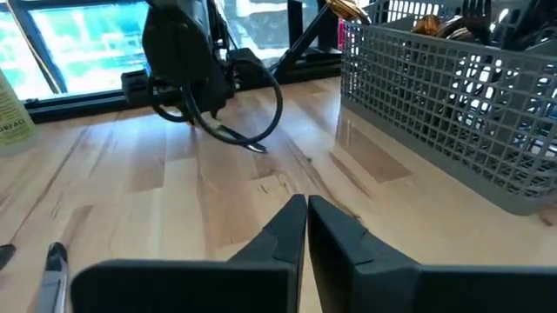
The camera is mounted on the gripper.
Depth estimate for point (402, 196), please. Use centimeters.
27.6 centimeters or so.
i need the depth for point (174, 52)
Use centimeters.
It's 25.7 centimeters away.
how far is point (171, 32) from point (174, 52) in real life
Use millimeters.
Around 18 millimeters, point to point.
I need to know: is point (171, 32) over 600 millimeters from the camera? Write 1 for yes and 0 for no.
0
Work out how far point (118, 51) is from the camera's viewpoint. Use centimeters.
Roughly 269.7 centimeters from the viewpoint.
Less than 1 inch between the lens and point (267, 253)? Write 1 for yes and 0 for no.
0
